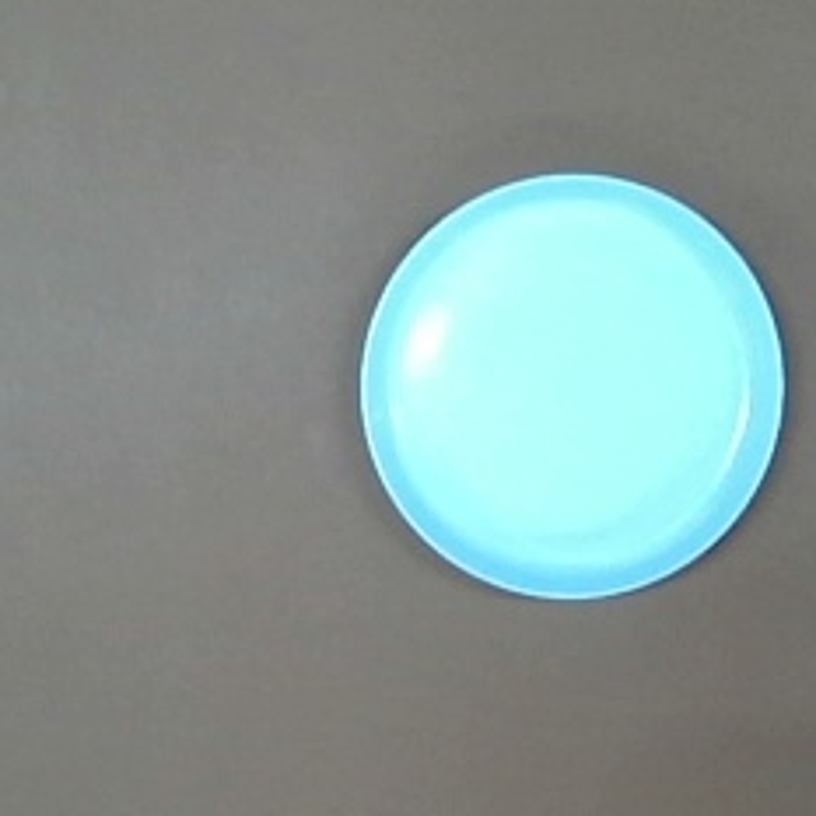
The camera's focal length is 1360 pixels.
If someone blew on the blue plate seen at [576, 344] from the side facing away from the middle of the photo, which way would it drift in the image, right or left?
=> Left
Turning the photo upside down by spinning it 180 degrees, on which side would the blue plate seen at [576, 344] appear, right or left?
=> Left
